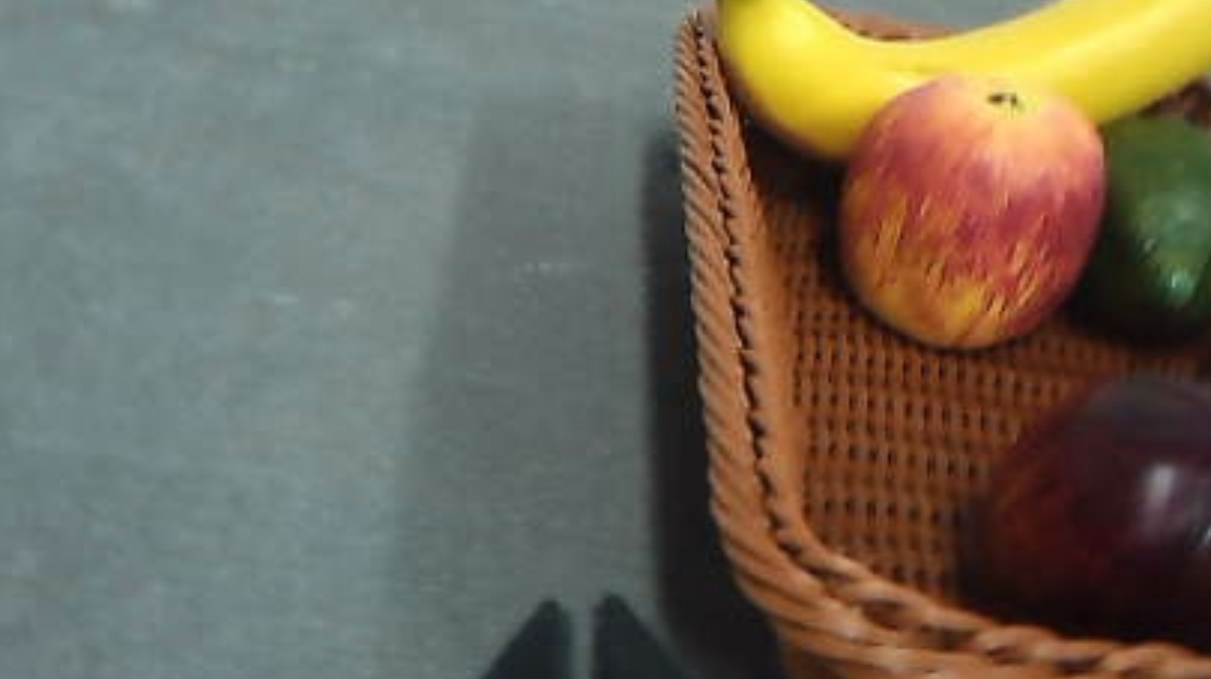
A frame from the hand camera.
For the dark green fruit near (1167, 222) to get to the apple, it must be dragged across the image to the left.
Toward the plum, the apple must move in the image in this vertical direction: down.
Shifting the dark green fruit near (1167, 222) onto where the plum near (1158, 512) is means going, along the camera's axes, 5 cm left, 6 cm down and 12 cm back.
